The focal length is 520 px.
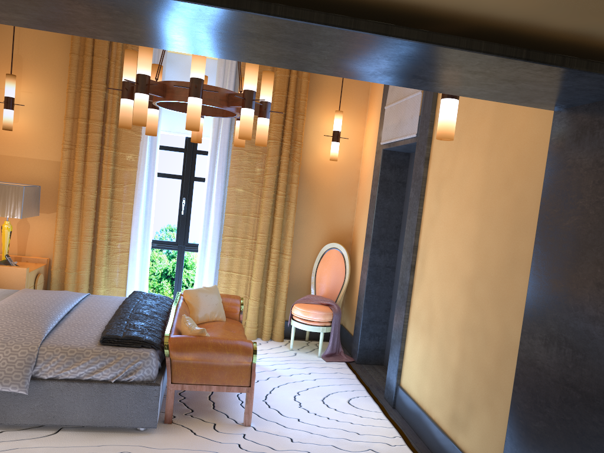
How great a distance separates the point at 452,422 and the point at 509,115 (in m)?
1.92

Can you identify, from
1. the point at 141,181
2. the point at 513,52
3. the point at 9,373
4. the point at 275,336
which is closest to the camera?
the point at 513,52

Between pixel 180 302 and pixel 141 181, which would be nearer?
pixel 180 302

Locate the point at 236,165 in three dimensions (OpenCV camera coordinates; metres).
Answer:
(-0.69, -0.76, 5.53)

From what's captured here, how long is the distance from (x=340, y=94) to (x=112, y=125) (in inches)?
93.4

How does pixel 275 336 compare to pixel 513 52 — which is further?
pixel 275 336

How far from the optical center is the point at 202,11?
1489 mm

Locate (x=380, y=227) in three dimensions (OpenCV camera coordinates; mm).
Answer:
(781, -94, 5187)

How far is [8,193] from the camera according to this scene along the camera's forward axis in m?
4.68

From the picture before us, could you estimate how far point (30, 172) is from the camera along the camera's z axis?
5.33m

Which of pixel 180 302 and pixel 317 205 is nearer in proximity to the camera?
pixel 180 302

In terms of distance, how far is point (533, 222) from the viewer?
8.88ft

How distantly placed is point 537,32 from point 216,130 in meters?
4.26

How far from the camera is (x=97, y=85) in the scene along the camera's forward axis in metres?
5.15

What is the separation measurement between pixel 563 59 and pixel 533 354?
1244 mm

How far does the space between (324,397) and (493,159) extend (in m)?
2.32

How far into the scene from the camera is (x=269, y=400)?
408cm

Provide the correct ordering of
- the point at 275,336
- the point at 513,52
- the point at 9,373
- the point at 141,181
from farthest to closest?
the point at 275,336
the point at 141,181
the point at 9,373
the point at 513,52

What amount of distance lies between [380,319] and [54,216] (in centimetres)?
352

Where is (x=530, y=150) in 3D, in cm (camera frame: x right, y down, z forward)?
(122, -46, 279)

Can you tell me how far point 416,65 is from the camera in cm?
180

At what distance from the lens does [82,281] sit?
5300 millimetres

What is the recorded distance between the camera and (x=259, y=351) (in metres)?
5.29
